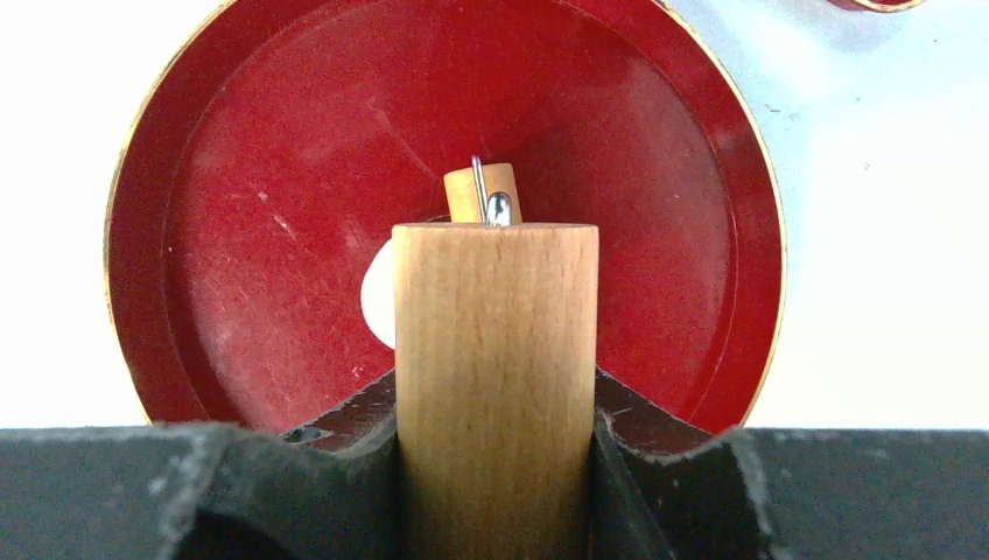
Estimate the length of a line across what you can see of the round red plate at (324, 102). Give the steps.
Physical size ≈ 29.4 cm
Edge pixels: (110, 215), (779, 215)
Size in pixels = 779 - 110 = 669 px
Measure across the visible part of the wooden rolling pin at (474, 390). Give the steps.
Physical size ≈ 3.4 cm
Edge pixels: (397, 390), (593, 390)
Size in pixels = 593 - 397 = 196 px
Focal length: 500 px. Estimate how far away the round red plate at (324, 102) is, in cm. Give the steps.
Distance from the camera = focal length × physical size / size in pixels = 500 × 29.4 / 669 = 22.0 cm
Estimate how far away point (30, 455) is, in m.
0.033
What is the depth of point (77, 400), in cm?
24.9
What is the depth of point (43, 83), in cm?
22.6
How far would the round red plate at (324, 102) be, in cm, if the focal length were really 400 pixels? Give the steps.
Distance from the camera = focal length × physical size / size in pixels = 400 × 29.4 / 669 = 17.6 cm
